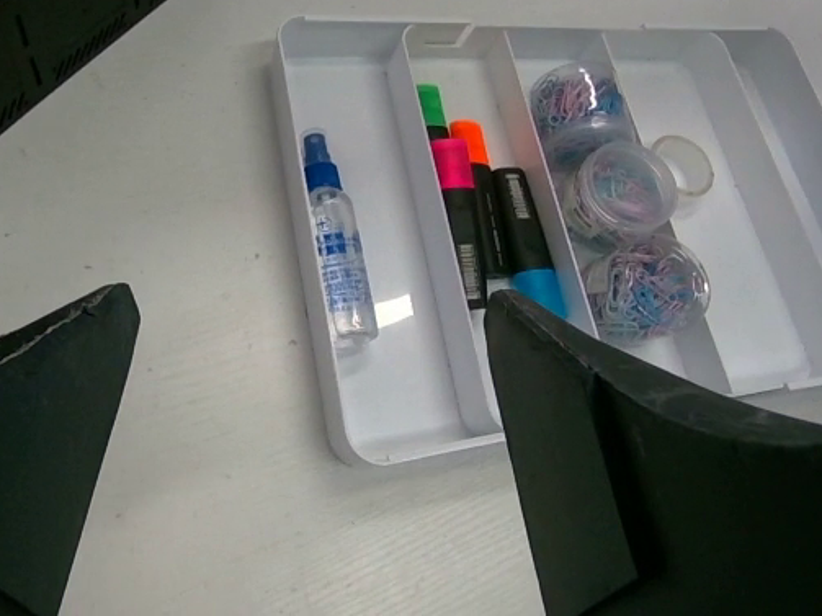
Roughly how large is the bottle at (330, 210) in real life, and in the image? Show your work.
Actual size ≈ 13.0 cm
Edge pixels: (315, 133), (358, 344)
Apparent size = √((358 - 315)² + (344 - 133)²) = 215 px
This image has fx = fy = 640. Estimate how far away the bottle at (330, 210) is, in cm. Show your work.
Depth = focal length × actual size / apparent size = 640 × 13.0 / 215 = 38.7 cm
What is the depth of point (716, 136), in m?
0.49
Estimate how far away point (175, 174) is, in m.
0.39
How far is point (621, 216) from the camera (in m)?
0.39
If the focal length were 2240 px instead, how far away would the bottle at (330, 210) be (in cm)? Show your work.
Depth = focal length × actual size / apparent size = 2240 × 13.0 / 215 = 135.4 cm
